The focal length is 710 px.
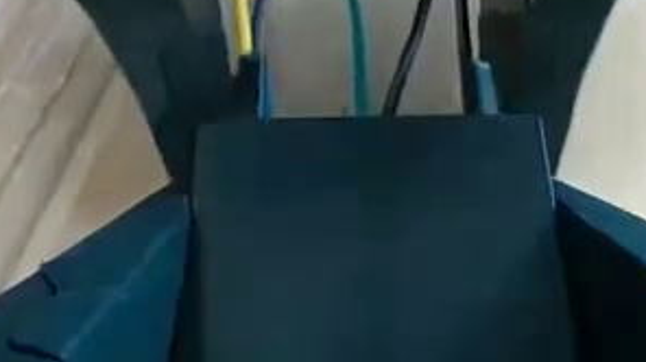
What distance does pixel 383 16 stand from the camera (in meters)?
0.17

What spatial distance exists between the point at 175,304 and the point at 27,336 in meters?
0.03

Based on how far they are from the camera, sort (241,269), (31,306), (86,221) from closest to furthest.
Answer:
(31,306)
(241,269)
(86,221)

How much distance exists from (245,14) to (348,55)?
1.09 inches

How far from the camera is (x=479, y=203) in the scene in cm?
9.1

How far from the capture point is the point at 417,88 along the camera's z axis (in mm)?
163

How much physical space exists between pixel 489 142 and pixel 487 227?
0.037 ft

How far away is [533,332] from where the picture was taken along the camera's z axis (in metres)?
0.09

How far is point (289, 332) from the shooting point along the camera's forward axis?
8.7 cm

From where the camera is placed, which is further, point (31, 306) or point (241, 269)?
point (241, 269)

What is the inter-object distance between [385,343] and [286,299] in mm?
13

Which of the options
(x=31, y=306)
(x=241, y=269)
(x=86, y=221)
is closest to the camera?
(x=31, y=306)

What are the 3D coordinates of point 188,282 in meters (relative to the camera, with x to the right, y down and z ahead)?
(-0.017, 0.013, 0.092)

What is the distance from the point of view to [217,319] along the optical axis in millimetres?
88

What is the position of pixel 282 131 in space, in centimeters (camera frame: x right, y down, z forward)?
(-0.5, -0.7, 9.4)

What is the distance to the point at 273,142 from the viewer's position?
0.09 m

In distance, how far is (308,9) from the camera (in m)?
0.17

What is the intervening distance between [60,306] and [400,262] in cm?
4.0

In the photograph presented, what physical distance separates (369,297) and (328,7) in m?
0.10

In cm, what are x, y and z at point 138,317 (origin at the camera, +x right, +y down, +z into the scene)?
(-1.9, 1.4, 7.6)

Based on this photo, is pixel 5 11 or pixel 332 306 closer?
pixel 332 306

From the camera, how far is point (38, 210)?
0.508 ft

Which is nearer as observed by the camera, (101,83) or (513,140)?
(513,140)
